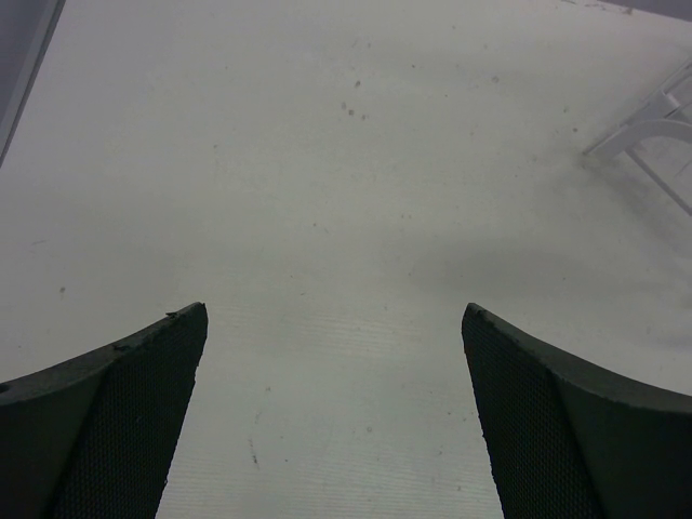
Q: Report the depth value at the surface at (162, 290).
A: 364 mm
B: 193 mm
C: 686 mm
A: A
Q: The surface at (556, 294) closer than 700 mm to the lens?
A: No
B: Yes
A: B
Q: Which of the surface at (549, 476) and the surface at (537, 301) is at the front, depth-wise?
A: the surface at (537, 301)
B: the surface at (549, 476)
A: B
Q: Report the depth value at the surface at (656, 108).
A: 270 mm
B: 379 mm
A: B
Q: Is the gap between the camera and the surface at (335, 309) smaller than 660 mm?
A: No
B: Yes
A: B
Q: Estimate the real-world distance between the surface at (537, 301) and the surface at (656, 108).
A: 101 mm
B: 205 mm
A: B
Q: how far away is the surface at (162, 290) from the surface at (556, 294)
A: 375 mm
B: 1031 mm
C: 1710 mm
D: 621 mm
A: A
